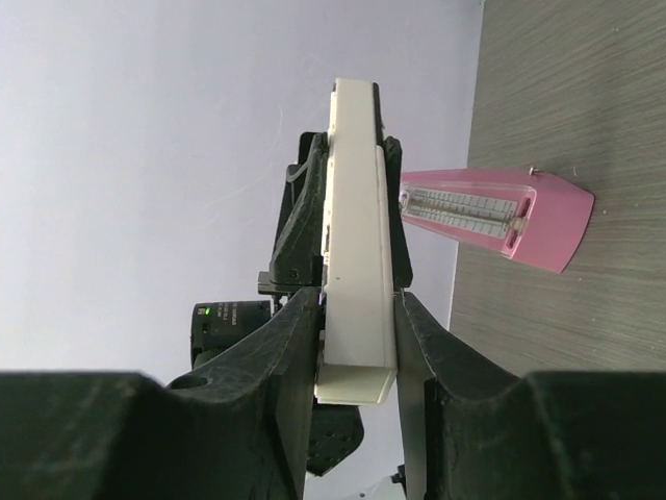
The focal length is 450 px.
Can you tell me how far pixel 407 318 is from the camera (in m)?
0.115

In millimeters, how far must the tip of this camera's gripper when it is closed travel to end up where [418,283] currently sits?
634

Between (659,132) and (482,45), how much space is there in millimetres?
395

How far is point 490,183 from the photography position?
447 mm

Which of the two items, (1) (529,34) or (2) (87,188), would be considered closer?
(1) (529,34)

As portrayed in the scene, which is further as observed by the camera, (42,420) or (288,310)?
(288,310)

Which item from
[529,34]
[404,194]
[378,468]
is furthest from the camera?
[378,468]

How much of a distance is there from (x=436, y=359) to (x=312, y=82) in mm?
703

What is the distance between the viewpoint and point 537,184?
0.448m

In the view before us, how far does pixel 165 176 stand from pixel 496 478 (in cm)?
71.2

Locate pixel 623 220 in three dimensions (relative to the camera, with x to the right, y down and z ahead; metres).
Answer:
(0.274, -0.028, 0.403)

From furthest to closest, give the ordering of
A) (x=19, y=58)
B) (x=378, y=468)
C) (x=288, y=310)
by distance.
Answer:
(x=378, y=468)
(x=19, y=58)
(x=288, y=310)

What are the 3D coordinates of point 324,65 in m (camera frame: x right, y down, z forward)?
(-0.013, -0.298, 0.728)

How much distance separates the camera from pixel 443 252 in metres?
0.771

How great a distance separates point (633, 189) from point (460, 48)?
0.480 m

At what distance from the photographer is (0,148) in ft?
2.137

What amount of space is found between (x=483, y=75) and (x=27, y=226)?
2.318ft

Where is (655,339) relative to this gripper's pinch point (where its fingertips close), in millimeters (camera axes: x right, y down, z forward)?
(265, 58, 210)

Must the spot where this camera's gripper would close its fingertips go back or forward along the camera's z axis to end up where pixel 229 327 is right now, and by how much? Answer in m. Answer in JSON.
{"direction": "forward", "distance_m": 0.155}

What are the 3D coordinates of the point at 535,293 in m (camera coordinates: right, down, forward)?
(0.240, 0.051, 0.515)

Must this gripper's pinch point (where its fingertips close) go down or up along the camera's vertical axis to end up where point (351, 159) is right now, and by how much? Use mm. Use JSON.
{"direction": "up", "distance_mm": 53}

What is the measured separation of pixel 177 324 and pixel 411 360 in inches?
26.26

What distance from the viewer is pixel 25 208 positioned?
66.0 cm

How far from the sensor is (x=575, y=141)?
474 mm

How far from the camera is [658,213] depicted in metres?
0.368

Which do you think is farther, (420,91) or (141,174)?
(420,91)

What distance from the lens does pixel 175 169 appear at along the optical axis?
0.693 m
